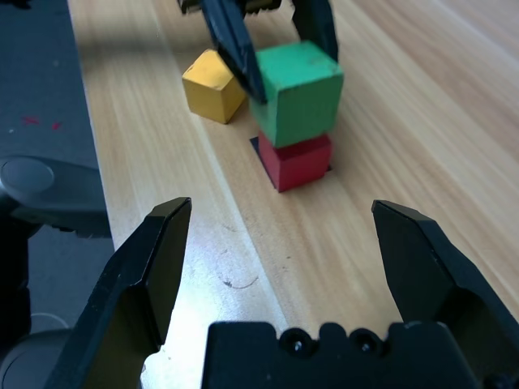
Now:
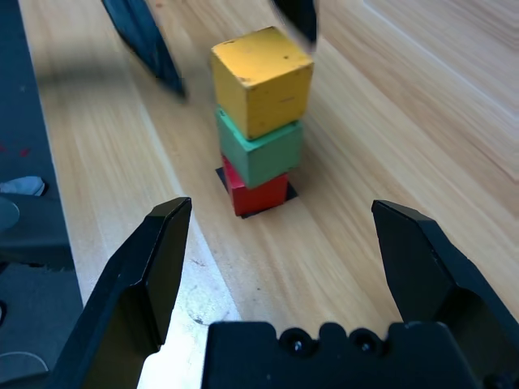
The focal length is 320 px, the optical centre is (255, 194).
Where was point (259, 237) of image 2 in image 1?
[291, 208]
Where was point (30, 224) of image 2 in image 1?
[64, 187]
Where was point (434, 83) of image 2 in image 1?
[482, 63]
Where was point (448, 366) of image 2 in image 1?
on the gripper
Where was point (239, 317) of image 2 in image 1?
[267, 283]
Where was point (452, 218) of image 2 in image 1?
[492, 202]
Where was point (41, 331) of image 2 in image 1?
[66, 296]
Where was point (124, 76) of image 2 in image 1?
[161, 44]
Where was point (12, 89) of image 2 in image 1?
[47, 63]
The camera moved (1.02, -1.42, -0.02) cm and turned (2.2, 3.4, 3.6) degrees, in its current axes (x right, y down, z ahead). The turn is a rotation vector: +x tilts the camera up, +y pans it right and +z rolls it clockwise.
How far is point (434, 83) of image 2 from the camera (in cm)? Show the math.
Same point in image 1: (482, 63)
Lens distortion: small
With the camera's turn undone = (482, 63) rotated by (-2.2, -3.4, -3.6) degrees = (444, 69)
Parallax in y = 69 − 83 = -14 px
Pixels from centre = 69 − 194 = -125 px
Depth = (focal length × move down − pixels from centre × move ahead) / parallax = (320 × (-1.42) − (-125) × (-0.02)) / (-14) = (-454.4 − 2.5) / (-14) = -456.9 / (-14) = 32.6 cm
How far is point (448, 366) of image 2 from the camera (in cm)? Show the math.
Same point in image 1: it moves with the camera, so can't triangulate
Depth ≈ 5.5 cm
